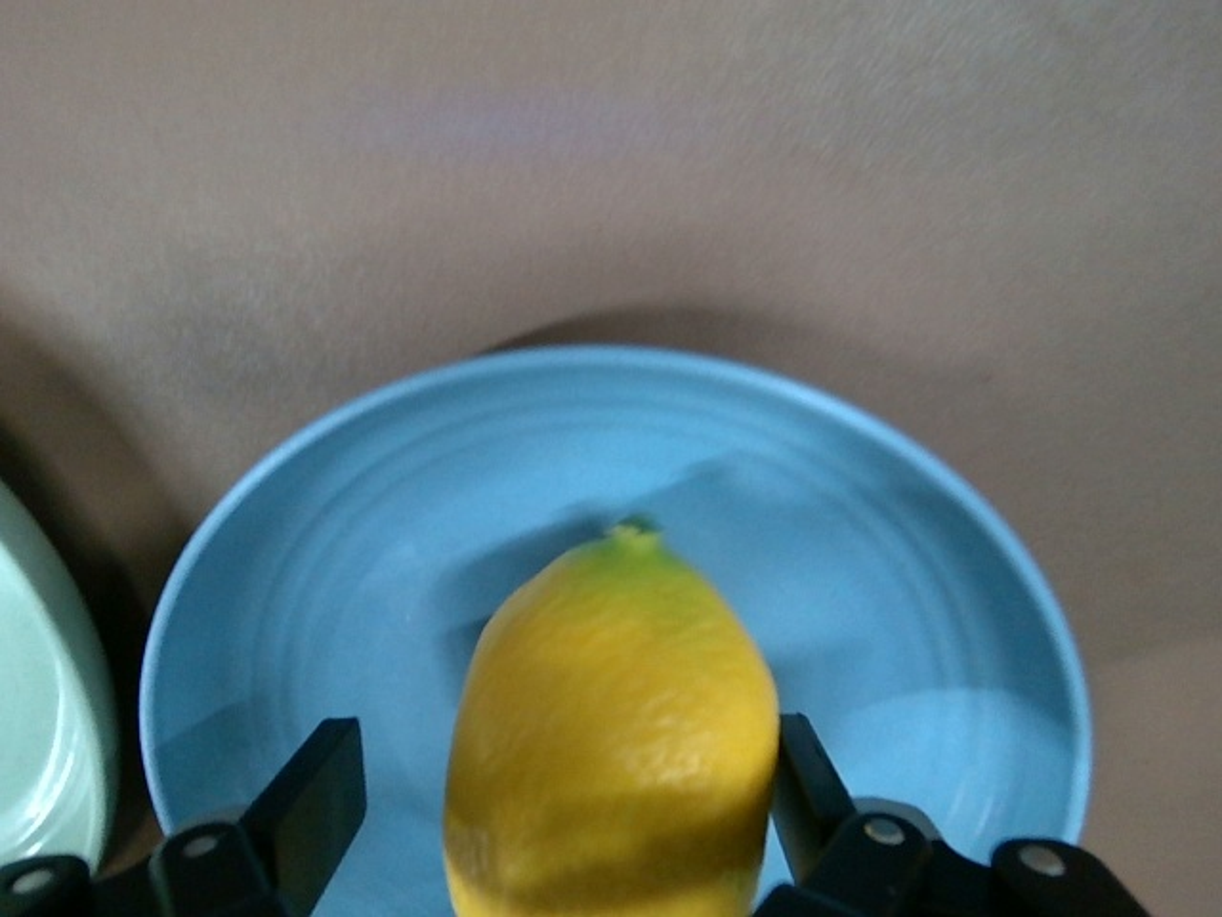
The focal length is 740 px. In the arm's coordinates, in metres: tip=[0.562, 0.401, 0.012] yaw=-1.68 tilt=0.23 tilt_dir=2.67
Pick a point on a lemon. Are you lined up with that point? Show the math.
Lemon: pixel (608, 782)
Where the gripper would land: (574, 693)
Error right in the picture: about 0.013 m
Error up in the picture: about 0.026 m (measured in the arm's xy plane; from this camera angle, the point appears below the landing spot)
Picture right, in the arm's axes = (cos(yaw), sin(yaw)) = (cos(-1.68), sin(-1.68)) = (-0.109, -0.994)
Picture up, in the arm's axes = (-sin(yaw), cos(yaw)) = (0.994, -0.109)
Move = error right * picture right + error up * picture up = 0.013 * (-0.109, -0.994) + 0.026 * (0.994, -0.109) = (0.024, -0.016) m
Target = tip + move = (0.562, 0.401) + (0.024, -0.016) = (0.586, 0.385) m
Length of the move = sqrt(0.024^2 + (-0.016)^2) = 0.029 m
Lined up (within 0.02 m)? 0.029 >= 0.02, so no
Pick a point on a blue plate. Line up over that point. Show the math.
Blue plate: pixel (337, 587)
Where the gripper would land: (574, 693)
Error right in the picture: about -0.048 m
Error up in the picture: about 0.034 m
Picture right, in the arm's axes = (cos(yaw), sin(yaw)) = (cos(-1.68), sin(-1.68)) = (-0.109, -0.994)
Picture up, in the arm's axes = (-sin(yaw), cos(yaw)) = (0.994, -0.109)
Move = error right * picture right + error up * picture up = -0.048 * (-0.109, -0.994) + 0.034 * (0.994, -0.109) = (0.039, 0.044) m
Target = tip + move = (0.562, 0.401) + (0.039, 0.044) = (0.601, 0.445) m
Length of the move = sqrt(0.039^2 + 0.044^2) = 0.059 m
Lined up to begin with (within 0.02 m)? 0.059 >= 0.02, so no
